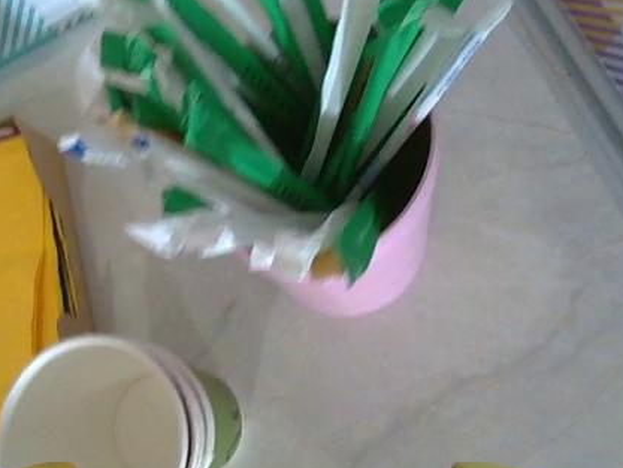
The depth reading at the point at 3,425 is 238 millimeters.
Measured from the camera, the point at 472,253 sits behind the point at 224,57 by 141 millimeters.
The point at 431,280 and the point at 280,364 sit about 108 millimeters from each other.
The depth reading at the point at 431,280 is 372 millimeters.
